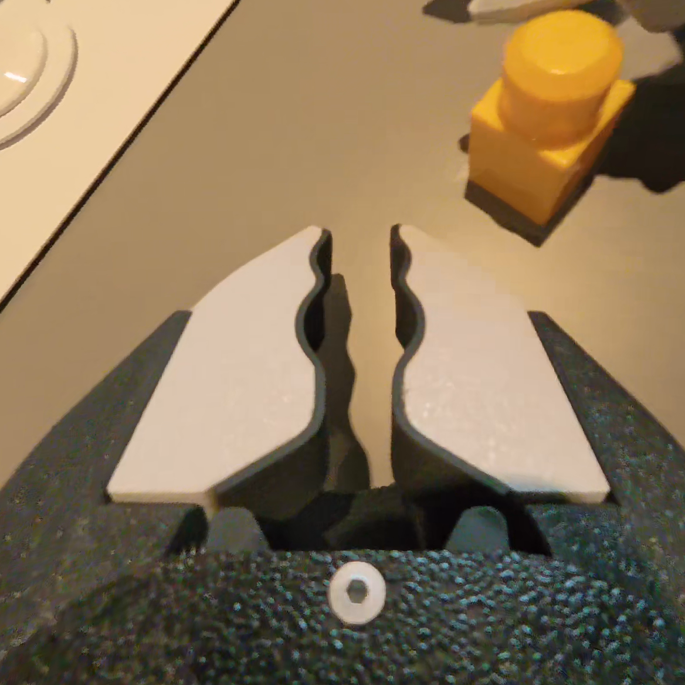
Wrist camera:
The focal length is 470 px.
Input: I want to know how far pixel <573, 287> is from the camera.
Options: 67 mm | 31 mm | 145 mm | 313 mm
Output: 145 mm
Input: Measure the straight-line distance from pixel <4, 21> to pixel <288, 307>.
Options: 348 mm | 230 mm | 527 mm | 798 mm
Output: 230 mm
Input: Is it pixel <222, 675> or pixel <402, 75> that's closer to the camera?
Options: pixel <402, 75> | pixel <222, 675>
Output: pixel <222, 675>
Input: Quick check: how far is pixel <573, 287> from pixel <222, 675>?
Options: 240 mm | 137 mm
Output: 137 mm
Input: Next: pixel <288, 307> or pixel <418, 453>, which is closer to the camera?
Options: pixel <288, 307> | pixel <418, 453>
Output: pixel <418, 453>
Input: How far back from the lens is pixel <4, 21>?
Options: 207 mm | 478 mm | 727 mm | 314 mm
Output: 207 mm
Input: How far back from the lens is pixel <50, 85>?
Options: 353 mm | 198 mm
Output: 198 mm
